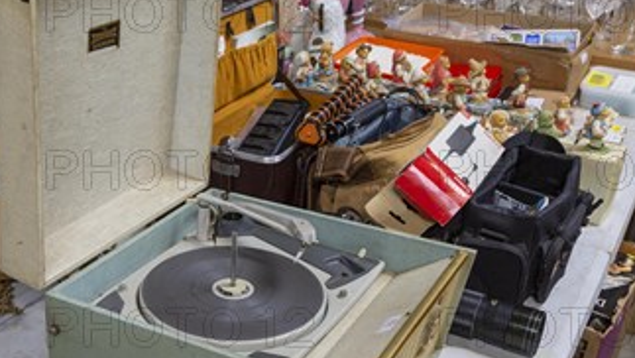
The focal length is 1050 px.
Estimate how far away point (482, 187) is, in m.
1.415
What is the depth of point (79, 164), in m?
1.234
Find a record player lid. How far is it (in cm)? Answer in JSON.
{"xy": [101, 77], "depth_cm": 121.2}
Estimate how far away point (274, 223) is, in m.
1.303
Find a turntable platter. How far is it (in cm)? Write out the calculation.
Position in the image: (230, 301)
Opposite edges: (140, 290), (325, 301)
Apparent size = √((325 − 140)² + (301 − 290)²) = 185 px
True size ≈ 20.8 cm
Distance = focal length × true size ÷ apparent size = 1050 × 20.8 ÷ 185 = 118.1 cm
